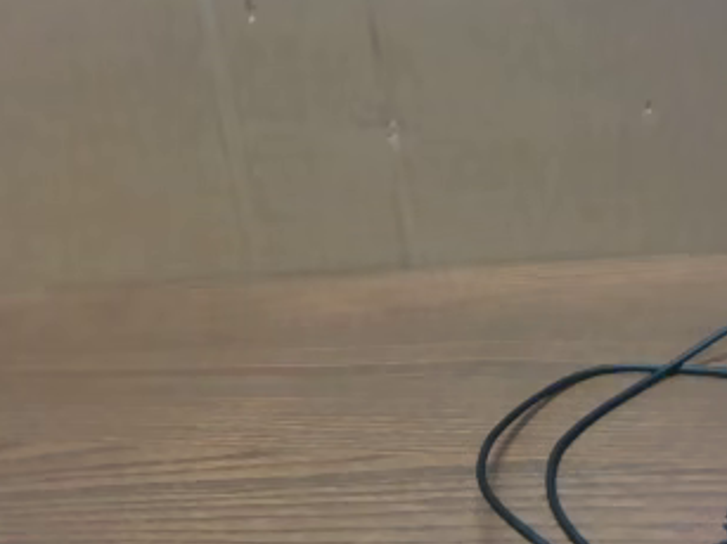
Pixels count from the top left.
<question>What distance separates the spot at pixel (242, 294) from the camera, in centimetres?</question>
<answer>67.0</answer>
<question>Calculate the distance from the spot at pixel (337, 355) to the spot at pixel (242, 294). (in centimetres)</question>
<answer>16.1</answer>
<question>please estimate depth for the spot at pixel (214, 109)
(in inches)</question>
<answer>25.7</answer>
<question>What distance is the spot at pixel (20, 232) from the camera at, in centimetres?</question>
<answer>76.3</answer>
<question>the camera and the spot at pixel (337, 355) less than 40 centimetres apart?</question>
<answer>no</answer>
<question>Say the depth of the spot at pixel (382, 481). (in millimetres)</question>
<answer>405</answer>
